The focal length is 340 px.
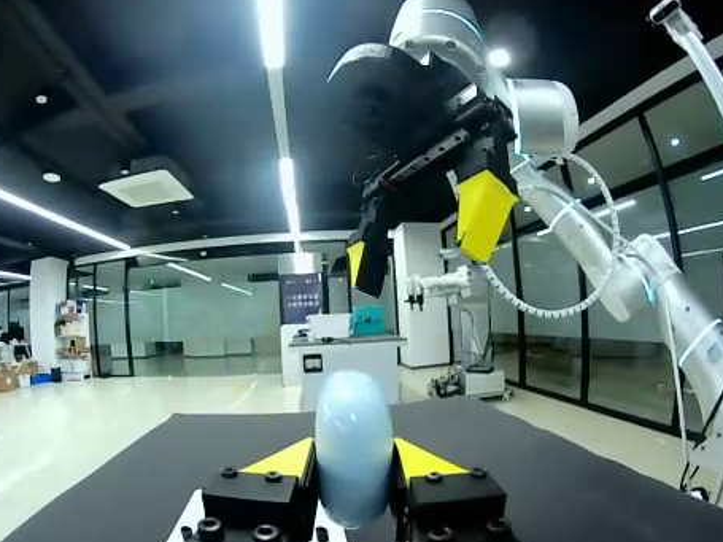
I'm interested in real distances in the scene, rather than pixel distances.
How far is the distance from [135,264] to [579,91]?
655.0 cm

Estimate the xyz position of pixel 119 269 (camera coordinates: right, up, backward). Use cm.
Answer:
(-431.0, 18.7, -487.3)

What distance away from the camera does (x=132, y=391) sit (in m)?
3.43

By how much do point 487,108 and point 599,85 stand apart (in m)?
3.11

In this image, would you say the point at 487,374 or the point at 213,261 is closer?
the point at 487,374

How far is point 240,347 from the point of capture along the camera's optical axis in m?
4.73

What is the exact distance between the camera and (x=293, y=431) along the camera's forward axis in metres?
0.54

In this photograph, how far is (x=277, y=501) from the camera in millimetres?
61

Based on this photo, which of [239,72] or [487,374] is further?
[487,374]

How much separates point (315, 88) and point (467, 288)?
2.14 m

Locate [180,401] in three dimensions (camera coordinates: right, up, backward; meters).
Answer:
(-1.999, -1.360, -3.070)

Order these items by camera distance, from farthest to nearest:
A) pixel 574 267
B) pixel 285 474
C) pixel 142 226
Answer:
pixel 142 226
pixel 574 267
pixel 285 474

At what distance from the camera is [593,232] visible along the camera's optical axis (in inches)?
21.84

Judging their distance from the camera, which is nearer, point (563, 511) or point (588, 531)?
point (588, 531)

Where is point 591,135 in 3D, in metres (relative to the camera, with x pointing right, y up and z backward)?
(1.937, 1.237, -2.201)

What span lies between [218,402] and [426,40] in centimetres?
356.4

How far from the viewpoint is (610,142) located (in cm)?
209.9

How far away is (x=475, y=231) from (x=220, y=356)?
5233 millimetres

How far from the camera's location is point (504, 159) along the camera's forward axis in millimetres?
155

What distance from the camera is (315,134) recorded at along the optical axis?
10.080 feet

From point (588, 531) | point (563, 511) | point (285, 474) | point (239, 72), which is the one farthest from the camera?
point (239, 72)

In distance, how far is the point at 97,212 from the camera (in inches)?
144.89

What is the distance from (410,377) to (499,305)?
139.2 cm
